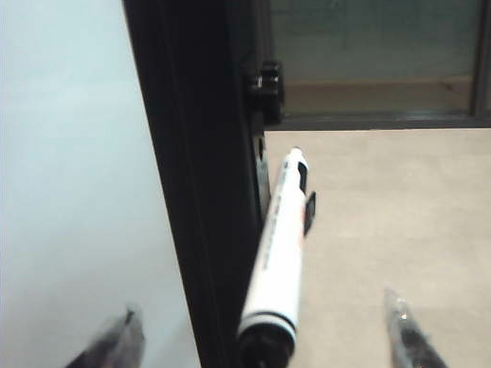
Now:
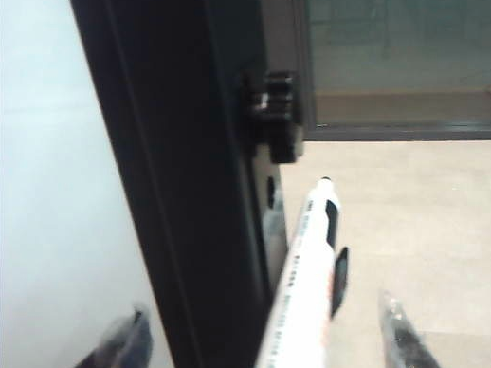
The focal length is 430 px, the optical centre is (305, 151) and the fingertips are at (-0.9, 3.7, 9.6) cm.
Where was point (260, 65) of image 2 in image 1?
[254, 57]
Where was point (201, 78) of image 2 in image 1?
[220, 65]
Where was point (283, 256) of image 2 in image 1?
[269, 200]
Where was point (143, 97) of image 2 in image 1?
[181, 78]
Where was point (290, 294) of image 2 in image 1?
[276, 218]
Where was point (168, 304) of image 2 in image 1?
[184, 245]
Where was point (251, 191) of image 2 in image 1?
[250, 145]
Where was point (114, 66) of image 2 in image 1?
[158, 56]
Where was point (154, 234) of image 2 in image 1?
[179, 181]
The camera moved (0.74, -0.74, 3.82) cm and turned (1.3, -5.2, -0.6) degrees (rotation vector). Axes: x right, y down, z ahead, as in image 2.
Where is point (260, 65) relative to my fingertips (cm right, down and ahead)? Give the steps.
In image 1: (254, 57)
Lens distortion: small
Without the rotation = (254, 57) rotated by (-1.3, 5.2, 0.6) degrees = (294, 67)
Parallax in x = 294 - 260 = 34 px
Pixels from centre = 294 - 305 = -11 px
Depth = (focal length * move right - pixels from centre * move ahead) / parallax = (430 * 0.74 - (-11) * 3.82) / 34 = (318.2 - (-42.02)) / 34 = 360.22 / 34 = 10.6 cm
Right of the camera = (x - centre x) * depth / focal length = (260 - 305) * 10.6 / 430 = -1.1 cm
Down from the camera = (y - centre y) * depth / focal length = (65 - 151) * 10.6 / 430 = -2.1 cm
Offset = (right, down, depth) - fingertips = (-1.1, -2.1, 10.6) - (-0.9, 3.7, 9.6) = (-0.2, -5.8, 1.0) cm
Between the fingers? no
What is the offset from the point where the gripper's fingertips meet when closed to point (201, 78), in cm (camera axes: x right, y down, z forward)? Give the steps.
In image 1: (220, 65)
Lens distortion: small
Without the rotation = (220, 65) rotated by (-1.3, 5.2, 0.6) degrees = (261, 76)
Parallax in x = 261 - 201 = 60 px
Pixels from centre = 261 - 305 = -44 px
Depth = (focal length * move right - pixels from centre * move ahead) / parallax = (430 * 0.74 - (-44) * 3.82) / 60 = (318.2 - (-168.08)) / 60 = 486.28 / 60 = 8.1 cm
Right of the camera = (x - centre x) * depth / focal length = (201 - 305) * 8.1 / 430 = -2.0 cm
Down from the camera = (y - centre y) * depth / focal length = (78 - 151) * 8.1 / 430 = -1.4 cm
Offset = (right, down, depth) - fingertips = (-2.0, -1.4, 8.1) - (-0.9, 3.7, 9.6) = (-1.1, -5.1, -1.5) cm
Between the fingers? no
